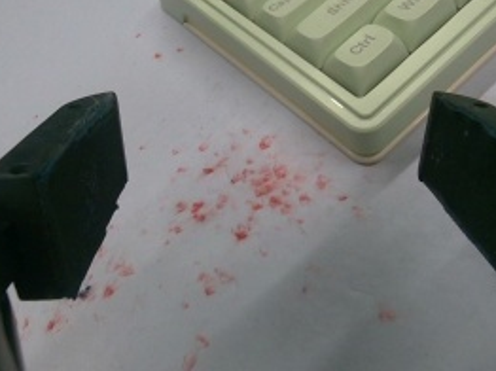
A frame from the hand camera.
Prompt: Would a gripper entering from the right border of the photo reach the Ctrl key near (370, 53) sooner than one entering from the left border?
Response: Yes.

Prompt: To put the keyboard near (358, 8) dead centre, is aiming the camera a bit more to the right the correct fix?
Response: Yes.

